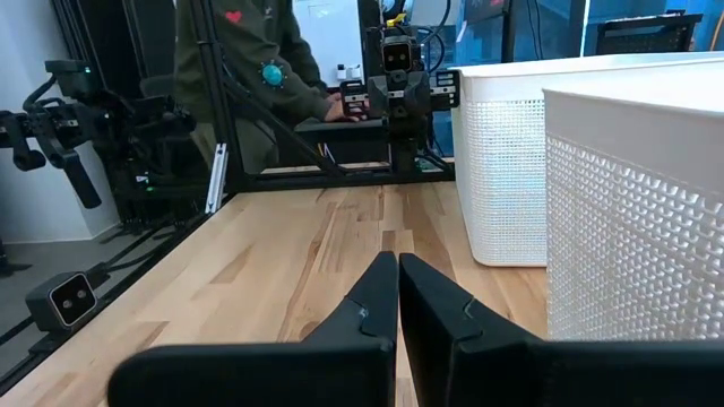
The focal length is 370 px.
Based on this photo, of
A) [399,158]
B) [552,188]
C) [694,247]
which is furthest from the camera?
[399,158]

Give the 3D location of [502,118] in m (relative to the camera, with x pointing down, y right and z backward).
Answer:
(-0.085, 0.131, -0.357)

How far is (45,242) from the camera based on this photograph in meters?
3.028

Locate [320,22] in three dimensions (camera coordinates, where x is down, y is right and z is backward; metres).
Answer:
(-1.802, -0.464, -3.600)

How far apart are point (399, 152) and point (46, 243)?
357.5 centimetres

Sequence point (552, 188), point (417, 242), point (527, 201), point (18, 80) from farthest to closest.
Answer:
point (18, 80) → point (417, 242) → point (527, 201) → point (552, 188)

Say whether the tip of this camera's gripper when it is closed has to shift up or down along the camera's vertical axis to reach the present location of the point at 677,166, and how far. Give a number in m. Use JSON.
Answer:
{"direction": "up", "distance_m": 0.031}

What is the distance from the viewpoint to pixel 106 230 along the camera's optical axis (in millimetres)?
3024

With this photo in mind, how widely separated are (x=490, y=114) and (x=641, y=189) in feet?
0.769

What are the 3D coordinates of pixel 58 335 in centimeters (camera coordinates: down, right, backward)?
(13.5, -32.2, -37.9)

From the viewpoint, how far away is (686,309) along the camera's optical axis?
0.125 m

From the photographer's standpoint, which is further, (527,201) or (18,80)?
(18,80)

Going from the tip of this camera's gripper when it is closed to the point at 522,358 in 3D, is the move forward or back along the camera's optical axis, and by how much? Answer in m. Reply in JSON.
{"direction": "back", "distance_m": 0.069}

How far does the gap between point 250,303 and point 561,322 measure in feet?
1.045

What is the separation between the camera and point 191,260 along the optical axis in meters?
0.527

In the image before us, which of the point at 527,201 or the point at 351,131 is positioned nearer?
the point at 527,201

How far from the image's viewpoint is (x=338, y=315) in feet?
0.222

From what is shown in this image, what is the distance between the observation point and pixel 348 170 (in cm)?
81.5

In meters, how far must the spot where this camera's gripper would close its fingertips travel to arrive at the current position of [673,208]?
0.095

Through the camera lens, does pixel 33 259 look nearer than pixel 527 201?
No

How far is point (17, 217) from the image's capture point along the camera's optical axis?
283.4 cm

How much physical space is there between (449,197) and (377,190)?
0.492 ft

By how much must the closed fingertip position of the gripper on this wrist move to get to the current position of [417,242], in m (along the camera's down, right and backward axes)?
(0.033, 0.060, -0.409)

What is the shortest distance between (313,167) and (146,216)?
277.1 cm

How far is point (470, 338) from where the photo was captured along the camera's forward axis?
0.060 m

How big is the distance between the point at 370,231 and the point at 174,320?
11.32 inches

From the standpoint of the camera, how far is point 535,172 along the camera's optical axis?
1.250 ft
